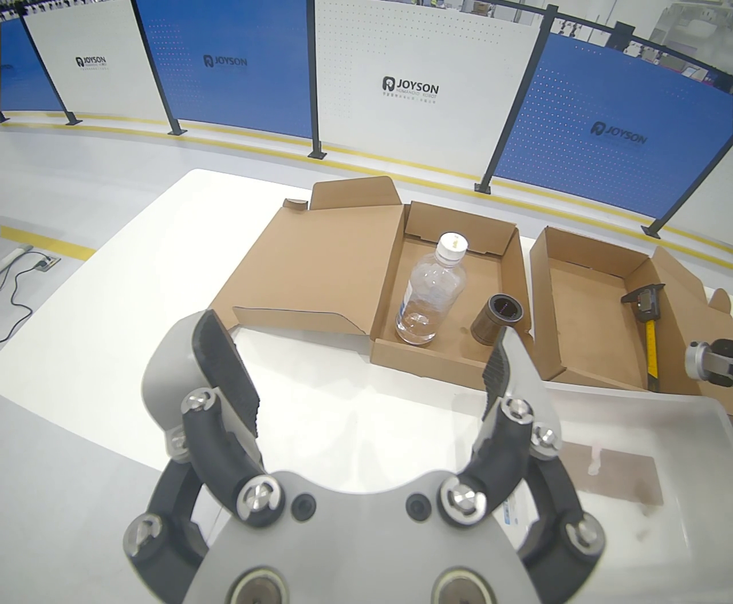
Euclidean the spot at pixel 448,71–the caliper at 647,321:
2.07m
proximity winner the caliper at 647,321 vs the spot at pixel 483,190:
the caliper at 647,321
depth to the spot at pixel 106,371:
0.37m
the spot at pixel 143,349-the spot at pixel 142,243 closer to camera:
the spot at pixel 143,349
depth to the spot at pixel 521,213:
2.05m
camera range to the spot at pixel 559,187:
2.09m
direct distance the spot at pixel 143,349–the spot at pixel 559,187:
2.75m
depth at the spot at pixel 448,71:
1.73m
